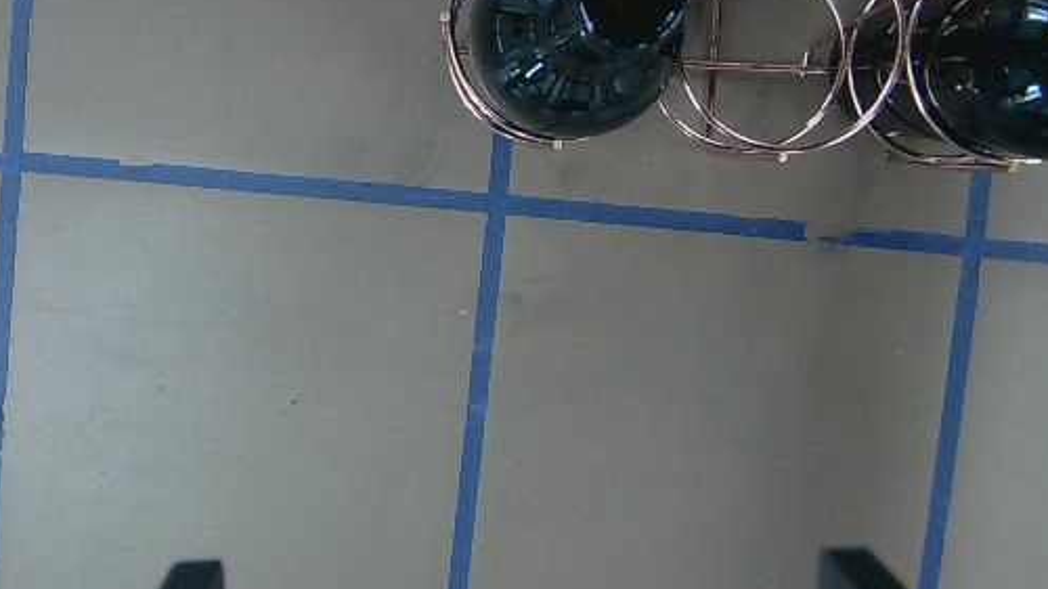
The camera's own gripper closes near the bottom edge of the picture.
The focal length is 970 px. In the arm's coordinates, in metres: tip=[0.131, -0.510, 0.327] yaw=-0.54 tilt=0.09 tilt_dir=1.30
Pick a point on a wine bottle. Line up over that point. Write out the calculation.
Wine bottle: pixel (579, 9)
Where the gripper would land: (485, 330)
Offset right in the picture ~ 0.020 m
Offset up in the picture ~ 0.107 m
Picture right, in the arm's axes = (cos(yaw), sin(yaw)) = (cos(-0.54), sin(-0.54)) = (0.858, -0.514)
Picture up, in the arm's axes = (-sin(yaw), cos(yaw)) = (0.514, 0.858)
Move = offset right * picture right + offset up * picture up = 0.020 * (0.858, -0.514) + 0.107 * (0.514, 0.858) = (0.072, 0.082) m
Target = tip + move = (0.131, -0.510) + (0.072, 0.082) = (0.203, -0.428) m
Distance to move = sqrt(0.072**2 + 0.082**2) = 0.109 m
Already lined up (within 0.02 m)? 0.109 >= 0.02, so no
